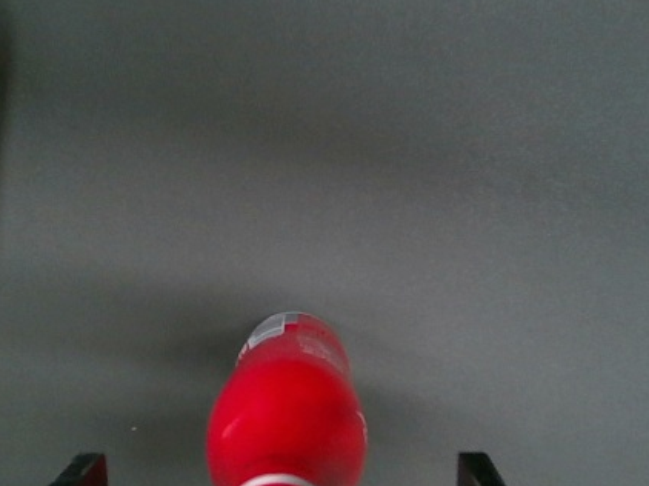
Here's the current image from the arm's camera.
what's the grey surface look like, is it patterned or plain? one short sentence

it's plain grey with a slightly grainy look and some soft shadows.

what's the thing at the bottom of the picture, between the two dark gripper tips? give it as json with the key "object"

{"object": "red bottle"}

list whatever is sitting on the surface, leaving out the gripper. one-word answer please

bottle

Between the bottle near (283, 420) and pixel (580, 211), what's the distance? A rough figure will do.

Approximately 204 mm

